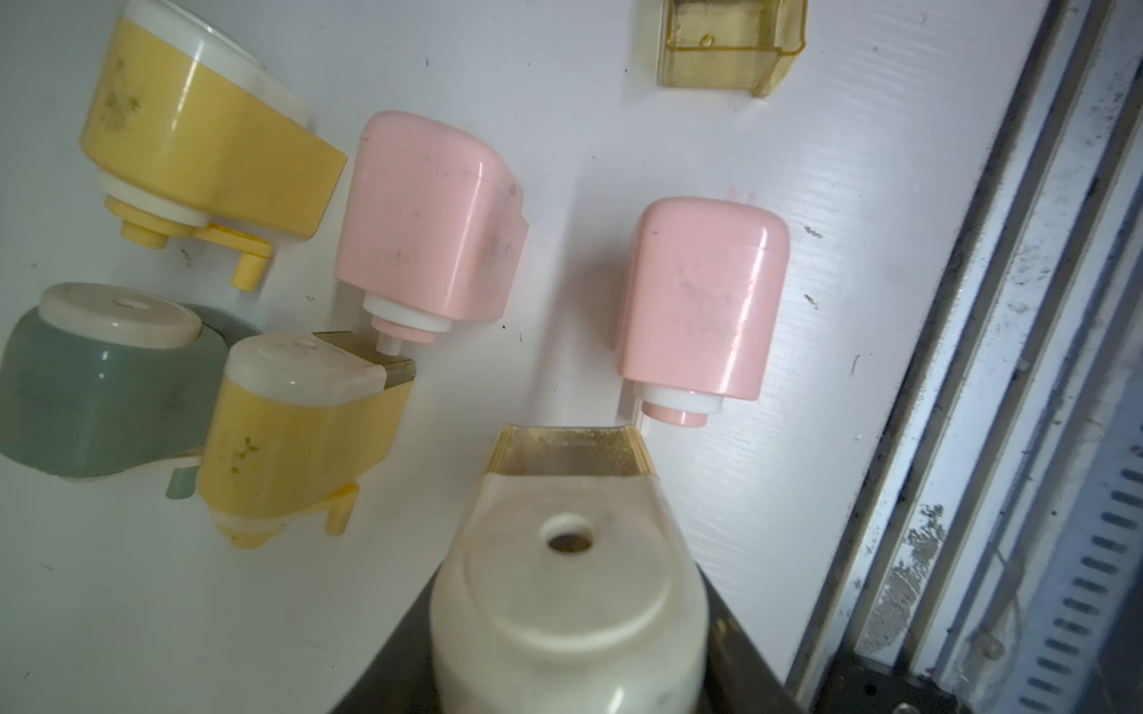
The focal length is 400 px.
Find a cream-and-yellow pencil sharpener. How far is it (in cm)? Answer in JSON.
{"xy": [200, 144], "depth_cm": 15.4}
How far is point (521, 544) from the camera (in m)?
0.069
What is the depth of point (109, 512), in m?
0.253
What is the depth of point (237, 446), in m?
0.148
